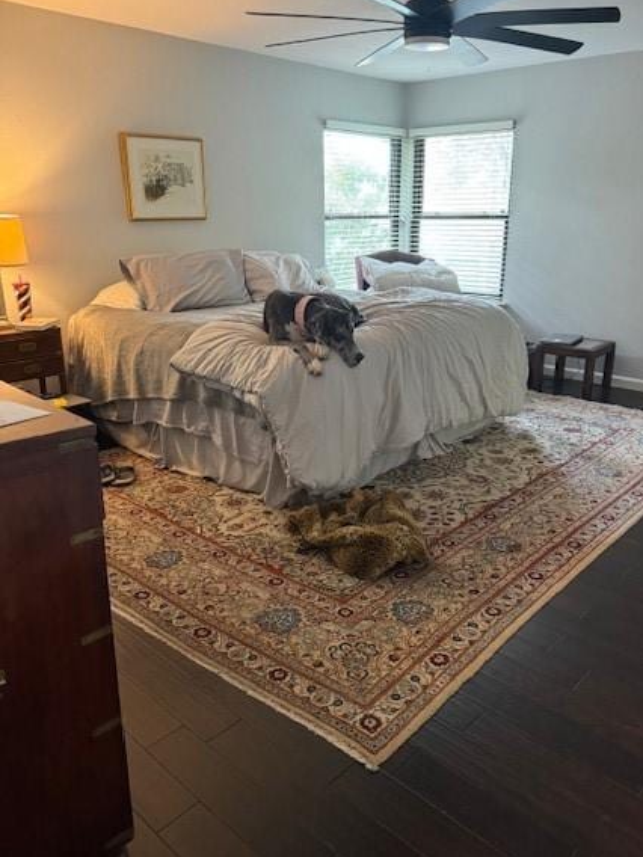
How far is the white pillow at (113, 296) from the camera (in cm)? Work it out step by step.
Edge pixels: (90, 302), (141, 303)
Real span ≈ 32.1 cm
Span in the image = sqrt((141 - 90)^2 + (303 - 302)^2) = 51 px
Focal length ≈ 670 px
Depth = focal length * real span / span in the image = 670 * 32.1 / 51 = 421.7 cm
